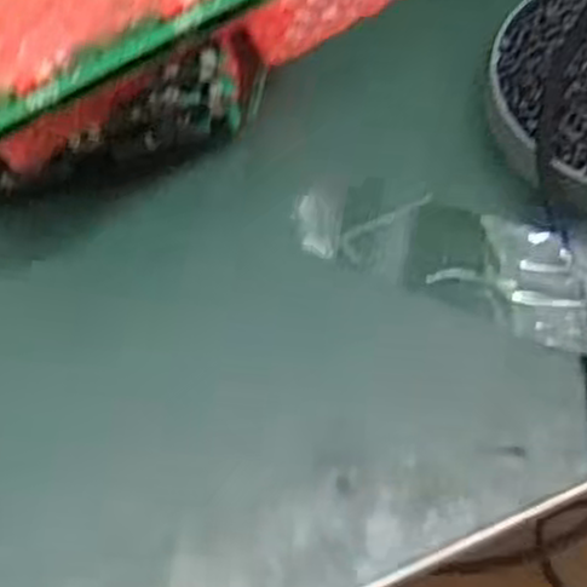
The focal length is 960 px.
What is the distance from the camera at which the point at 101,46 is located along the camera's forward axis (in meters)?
0.326

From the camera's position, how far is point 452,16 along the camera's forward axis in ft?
1.487

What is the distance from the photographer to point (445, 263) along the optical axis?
15.16 inches

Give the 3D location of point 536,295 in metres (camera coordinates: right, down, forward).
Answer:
(0.094, 0.001, 0.375)

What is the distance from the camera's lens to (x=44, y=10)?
32.4 cm

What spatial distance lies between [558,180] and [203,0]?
0.518 ft

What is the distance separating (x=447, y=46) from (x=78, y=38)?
19.7 cm

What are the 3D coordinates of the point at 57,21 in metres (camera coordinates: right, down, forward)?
(-0.081, -0.093, 0.323)

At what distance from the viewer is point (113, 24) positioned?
0.329 meters

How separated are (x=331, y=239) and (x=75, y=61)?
4.94 inches

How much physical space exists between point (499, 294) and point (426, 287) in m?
0.028

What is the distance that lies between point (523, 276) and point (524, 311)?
0.051 feet

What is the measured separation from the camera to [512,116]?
40.0 centimetres

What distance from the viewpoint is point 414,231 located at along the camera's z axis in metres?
0.392

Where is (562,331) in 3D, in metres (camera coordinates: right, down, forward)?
(0.103, 0.014, 0.371)

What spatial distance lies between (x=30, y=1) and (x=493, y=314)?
0.206m

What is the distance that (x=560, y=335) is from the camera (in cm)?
37.1

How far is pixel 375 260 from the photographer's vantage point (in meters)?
0.384
